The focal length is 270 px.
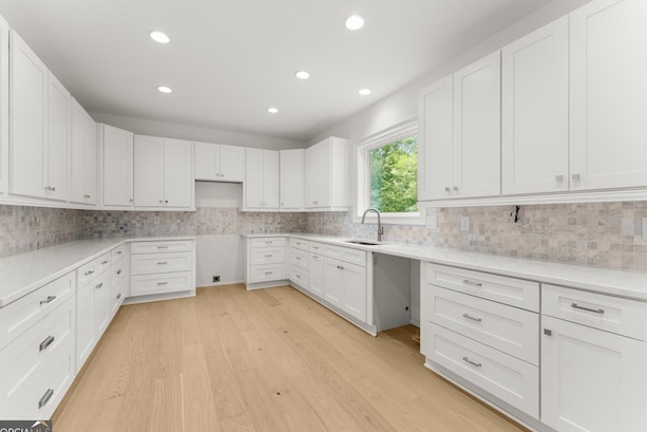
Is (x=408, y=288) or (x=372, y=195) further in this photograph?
(x=372, y=195)

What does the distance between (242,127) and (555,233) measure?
4156 mm

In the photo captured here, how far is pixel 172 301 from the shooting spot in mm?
3723

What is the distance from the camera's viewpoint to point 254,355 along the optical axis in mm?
2304

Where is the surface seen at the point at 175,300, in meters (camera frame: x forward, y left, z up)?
(3.76, 2.03, -1.16)

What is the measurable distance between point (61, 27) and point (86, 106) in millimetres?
1868

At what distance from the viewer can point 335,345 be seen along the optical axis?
2.48m

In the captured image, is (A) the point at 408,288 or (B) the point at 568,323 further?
(A) the point at 408,288

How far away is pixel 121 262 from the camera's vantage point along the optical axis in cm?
324

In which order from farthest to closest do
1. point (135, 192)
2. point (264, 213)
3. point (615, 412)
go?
point (264, 213) → point (135, 192) → point (615, 412)

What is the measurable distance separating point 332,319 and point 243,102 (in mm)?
2839

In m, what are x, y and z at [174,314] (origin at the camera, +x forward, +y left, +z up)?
(3.24, 1.76, -1.16)

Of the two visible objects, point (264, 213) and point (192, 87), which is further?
point (264, 213)

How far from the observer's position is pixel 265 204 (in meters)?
4.67

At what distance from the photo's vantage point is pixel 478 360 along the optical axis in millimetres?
1722

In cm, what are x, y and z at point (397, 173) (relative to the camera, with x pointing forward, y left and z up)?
(333, -89, 51)

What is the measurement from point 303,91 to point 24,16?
7.33 feet

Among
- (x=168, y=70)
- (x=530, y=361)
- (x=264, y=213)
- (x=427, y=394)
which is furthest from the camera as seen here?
(x=264, y=213)

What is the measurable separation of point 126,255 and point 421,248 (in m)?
3.52

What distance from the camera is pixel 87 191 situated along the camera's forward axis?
9.63ft

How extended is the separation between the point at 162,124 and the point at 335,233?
314 cm

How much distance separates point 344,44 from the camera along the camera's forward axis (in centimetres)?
228

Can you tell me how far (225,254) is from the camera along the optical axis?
15.2ft
